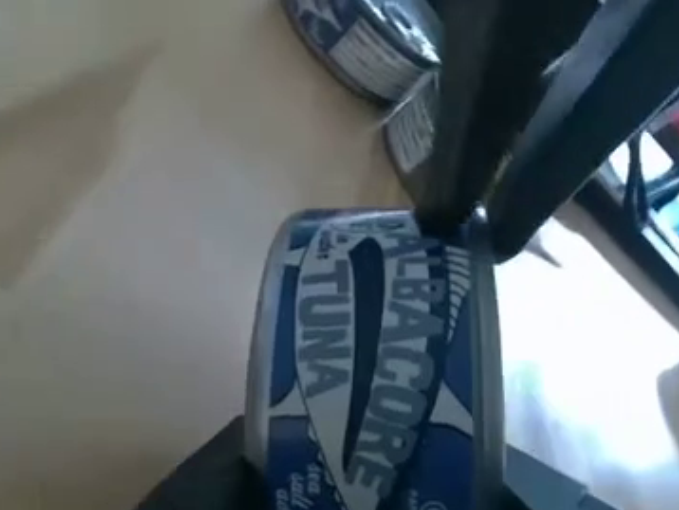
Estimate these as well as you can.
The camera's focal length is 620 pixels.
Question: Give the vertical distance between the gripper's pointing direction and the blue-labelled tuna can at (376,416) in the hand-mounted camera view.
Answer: up by 18 millimetres

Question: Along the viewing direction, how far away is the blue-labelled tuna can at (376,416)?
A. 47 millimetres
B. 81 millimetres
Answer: B

